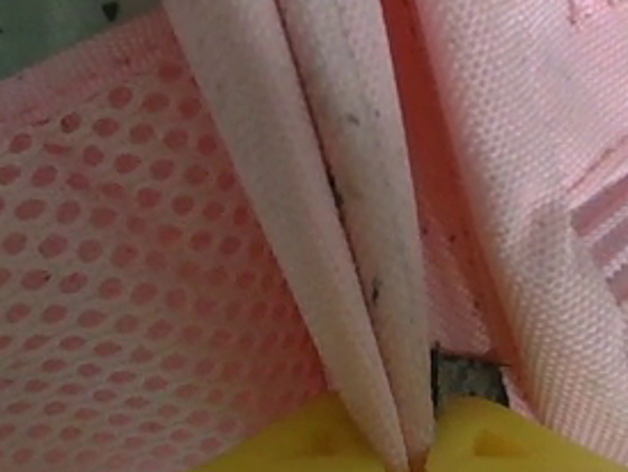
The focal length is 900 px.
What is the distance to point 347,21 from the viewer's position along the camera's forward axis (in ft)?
0.236

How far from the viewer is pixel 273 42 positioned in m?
0.070

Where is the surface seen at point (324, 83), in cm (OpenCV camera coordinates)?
(0.1, -1.2, 7.2)

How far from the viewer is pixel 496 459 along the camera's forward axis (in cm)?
7.9

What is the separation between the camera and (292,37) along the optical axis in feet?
0.233

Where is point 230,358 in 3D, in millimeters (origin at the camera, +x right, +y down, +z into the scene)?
(-8, 12, 91)

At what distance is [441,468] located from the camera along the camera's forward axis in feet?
0.253

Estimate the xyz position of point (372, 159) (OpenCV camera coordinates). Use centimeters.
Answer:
(0.5, -0.7, 7.5)

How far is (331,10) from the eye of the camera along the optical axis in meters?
0.071

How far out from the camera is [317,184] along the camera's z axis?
74 millimetres

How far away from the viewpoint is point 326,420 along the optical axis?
0.087 meters

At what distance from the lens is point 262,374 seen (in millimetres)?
93
